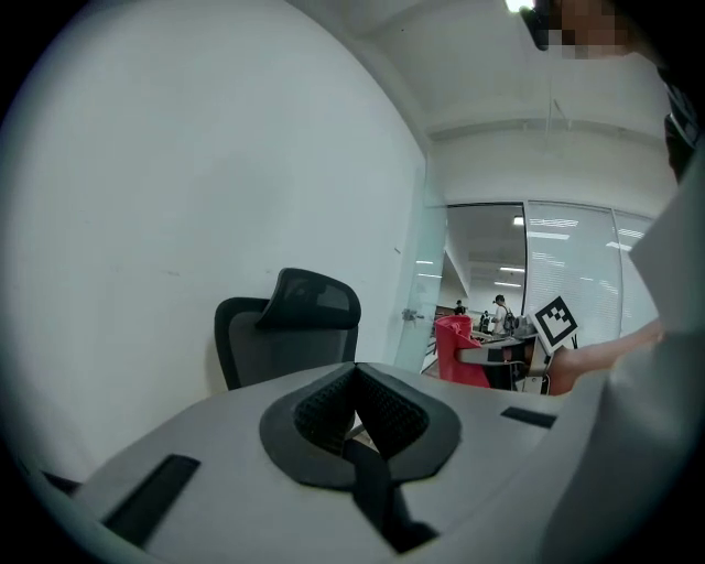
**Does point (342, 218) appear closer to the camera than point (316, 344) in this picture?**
nope

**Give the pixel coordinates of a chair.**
(288, 339)

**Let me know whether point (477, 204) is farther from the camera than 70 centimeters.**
yep

